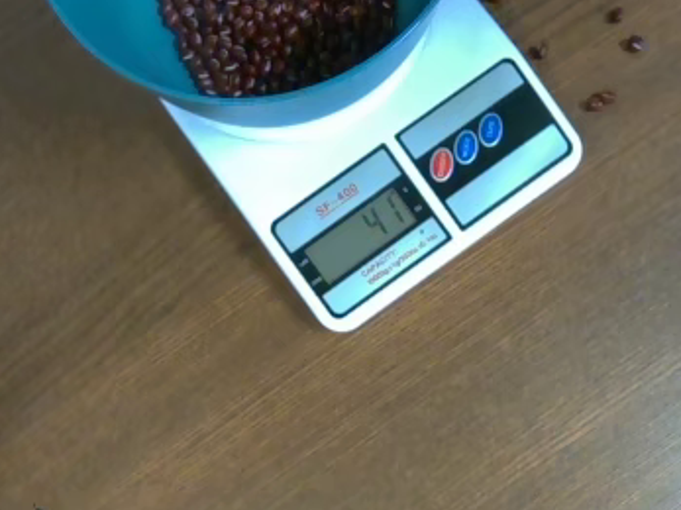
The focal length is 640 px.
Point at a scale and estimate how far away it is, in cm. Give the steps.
Position in the image: (369, 191)
Endpoints: (250, 223), (507, 39)
Size in pixels = sqrt((507 - 250)**2 + (223 - 39)**2) = 316 px
Physical size ~ 15.2 cm
Distance = focal length * physical size / size in pixels = 640 * 15.2 / 316 = 30.8 cm
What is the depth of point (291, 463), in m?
0.312
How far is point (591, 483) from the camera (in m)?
0.307
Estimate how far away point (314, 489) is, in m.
0.311
